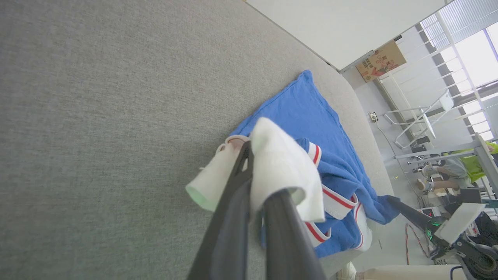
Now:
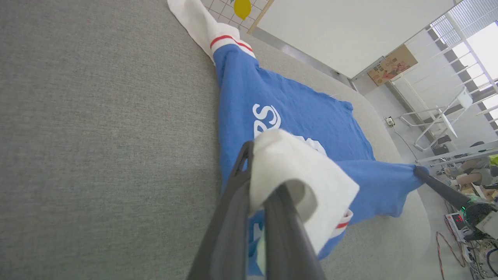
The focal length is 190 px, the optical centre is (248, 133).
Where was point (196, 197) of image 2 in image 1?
[137, 111]
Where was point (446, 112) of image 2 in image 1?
[427, 113]
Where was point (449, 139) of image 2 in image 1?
[428, 140]
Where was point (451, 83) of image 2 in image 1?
[436, 85]
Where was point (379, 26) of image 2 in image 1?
[371, 18]
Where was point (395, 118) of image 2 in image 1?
[379, 114]
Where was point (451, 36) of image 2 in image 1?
[440, 40]
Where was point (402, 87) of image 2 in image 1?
[389, 86]
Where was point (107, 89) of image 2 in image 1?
out of view
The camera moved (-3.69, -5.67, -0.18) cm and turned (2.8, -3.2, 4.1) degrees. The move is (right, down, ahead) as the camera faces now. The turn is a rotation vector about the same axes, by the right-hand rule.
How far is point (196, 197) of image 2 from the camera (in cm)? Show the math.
In image 1: (137, 111)
Lens distortion: small
Without the rotation = (137, 111) rotated by (-2.8, 3.2, -4.1) degrees = (150, 128)
Parallax in y = 128 - 197 = -69 px
Pixels from centre = 128 - 133 = -5 px
Depth = (focal length * move down - pixels from centre * move ahead) / parallax = (190 * (-5.67) - (-5) * (-0.18)) / (-69) = (-1077.3 - 0.9) / (-69) = -1078.2 / (-69) = 15.6 cm
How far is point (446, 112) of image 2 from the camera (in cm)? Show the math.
In image 1: (427, 113)
Lens distortion: too large to triangulate
Estimated depth ≈ 266.9 cm
